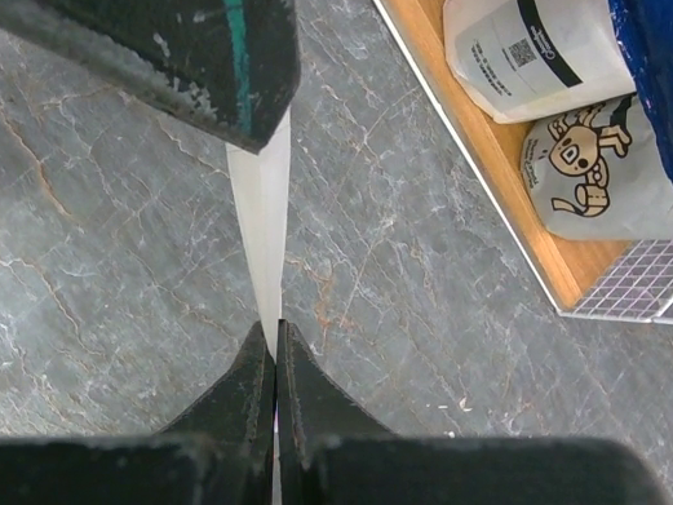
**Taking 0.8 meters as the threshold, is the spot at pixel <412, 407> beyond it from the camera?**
nope

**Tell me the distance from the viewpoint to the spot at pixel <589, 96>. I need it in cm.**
~35.1 centimeters

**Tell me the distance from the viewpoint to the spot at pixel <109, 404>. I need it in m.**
~0.302 meters

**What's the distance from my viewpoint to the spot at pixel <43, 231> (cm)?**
~28.9 centimeters

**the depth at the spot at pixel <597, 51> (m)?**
~0.315 meters

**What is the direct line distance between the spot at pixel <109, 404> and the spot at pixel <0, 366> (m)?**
~0.061 meters

